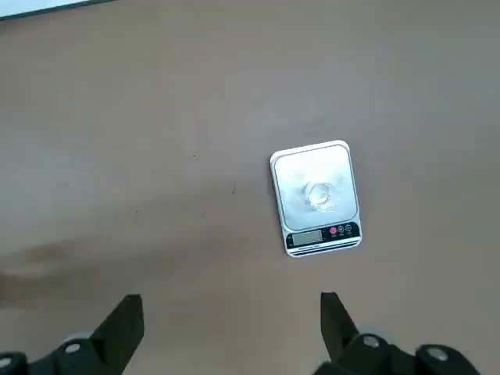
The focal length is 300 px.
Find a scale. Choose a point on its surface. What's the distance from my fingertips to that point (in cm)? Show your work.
Where the fingertips would meet: pixel (234, 294), depth ≈ 15.6 cm
Scale: pixel (313, 176), depth ≈ 54.8 cm
Forward = object depth − fingertip depth = 54.8 − 15.6 = 39.2 cm
Right of the fingertips ≈ 12.2 cm
Down from the fingertips ≈ -7.8 cm
Distance = √(forward² + right² + down²) = √(39.2² + 12.2² + (-7.8)²) = 41.8 cm
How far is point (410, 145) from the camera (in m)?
0.57
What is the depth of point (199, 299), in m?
0.60
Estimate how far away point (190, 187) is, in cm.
57.9
